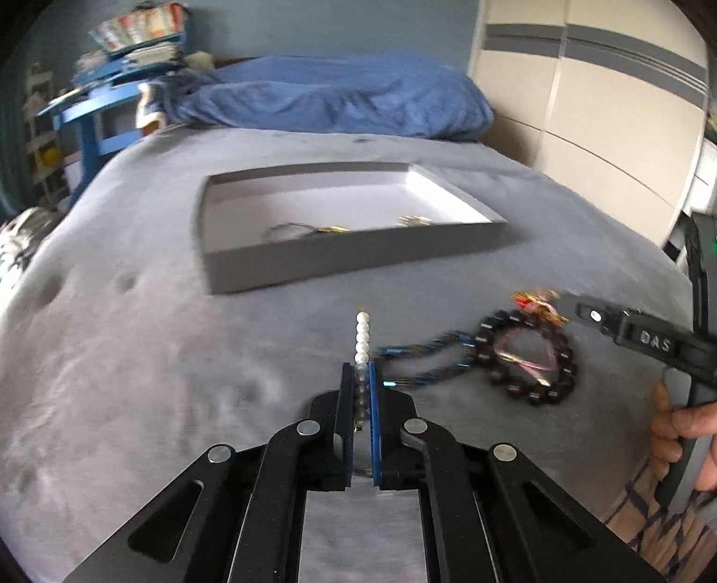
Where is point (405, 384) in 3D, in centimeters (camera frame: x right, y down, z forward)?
(2.6, 5.1, 15.2)

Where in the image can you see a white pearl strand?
(362, 338)

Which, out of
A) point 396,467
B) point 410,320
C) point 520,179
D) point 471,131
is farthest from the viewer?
point 471,131

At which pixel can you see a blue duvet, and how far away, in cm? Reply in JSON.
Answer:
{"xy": [326, 99], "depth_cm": 87.2}

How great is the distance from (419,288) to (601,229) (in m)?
0.574

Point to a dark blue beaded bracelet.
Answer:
(424, 361)

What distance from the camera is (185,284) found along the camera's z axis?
7.77 inches

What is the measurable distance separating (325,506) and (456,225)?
232mm

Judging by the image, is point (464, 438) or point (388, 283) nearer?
point (464, 438)

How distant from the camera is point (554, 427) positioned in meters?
0.127

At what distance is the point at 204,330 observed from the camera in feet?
0.540

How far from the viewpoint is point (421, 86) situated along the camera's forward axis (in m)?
0.923

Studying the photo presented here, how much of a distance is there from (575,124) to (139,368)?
5.741 ft

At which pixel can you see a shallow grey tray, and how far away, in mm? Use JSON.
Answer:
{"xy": [344, 258], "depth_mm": 216}

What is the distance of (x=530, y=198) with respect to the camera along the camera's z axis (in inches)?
19.97

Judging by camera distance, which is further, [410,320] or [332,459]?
[410,320]

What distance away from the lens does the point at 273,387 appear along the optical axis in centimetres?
14.1

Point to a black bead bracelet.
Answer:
[532, 361]

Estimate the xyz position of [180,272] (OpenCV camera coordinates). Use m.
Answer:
(-0.148, -0.017, 0.208)

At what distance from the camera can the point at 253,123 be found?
835 millimetres

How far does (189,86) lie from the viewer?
2.521ft

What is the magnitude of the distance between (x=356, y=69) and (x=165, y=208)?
1.107 meters

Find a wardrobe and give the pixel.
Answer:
[592, 118]
